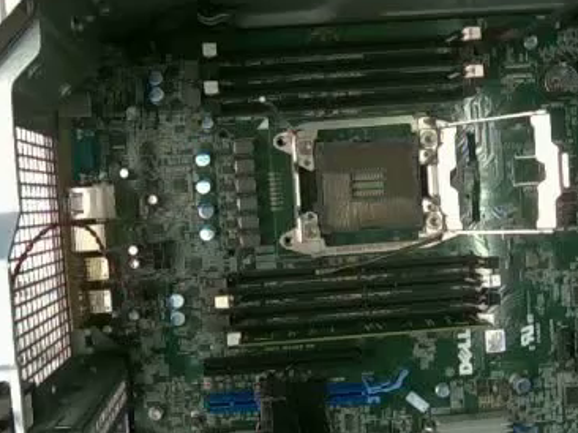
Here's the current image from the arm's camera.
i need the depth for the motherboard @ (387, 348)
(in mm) 359 millimeters
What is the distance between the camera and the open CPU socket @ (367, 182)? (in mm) 353 millimeters
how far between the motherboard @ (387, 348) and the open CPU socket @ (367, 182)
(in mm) 96 millimeters
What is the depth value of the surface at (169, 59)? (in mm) 345 millimeters
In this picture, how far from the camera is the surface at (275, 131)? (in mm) 350 millimeters
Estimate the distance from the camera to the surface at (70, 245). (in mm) 317 millimeters
